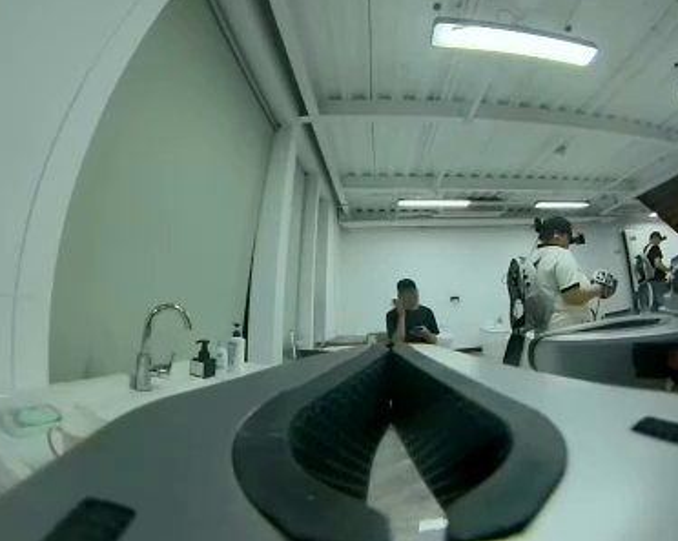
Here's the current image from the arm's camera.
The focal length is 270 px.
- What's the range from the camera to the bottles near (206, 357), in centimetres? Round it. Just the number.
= 104
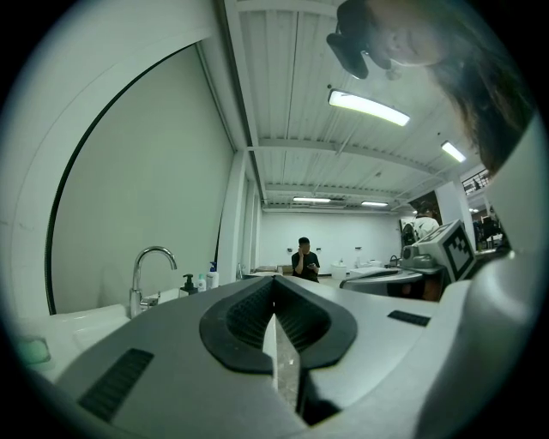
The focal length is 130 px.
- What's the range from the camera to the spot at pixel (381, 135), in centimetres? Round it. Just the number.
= 168
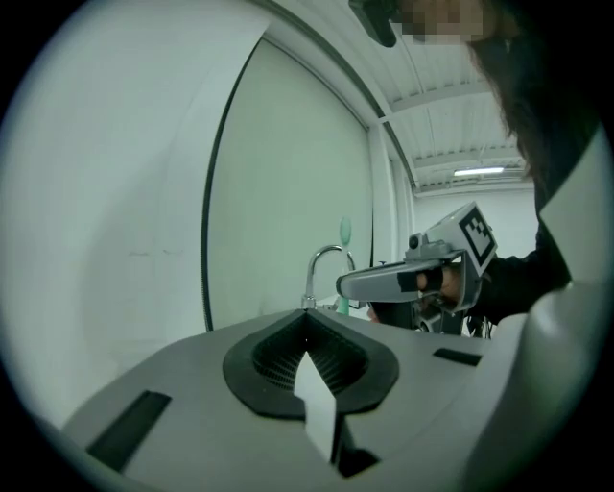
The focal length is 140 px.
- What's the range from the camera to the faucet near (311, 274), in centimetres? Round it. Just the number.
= 41
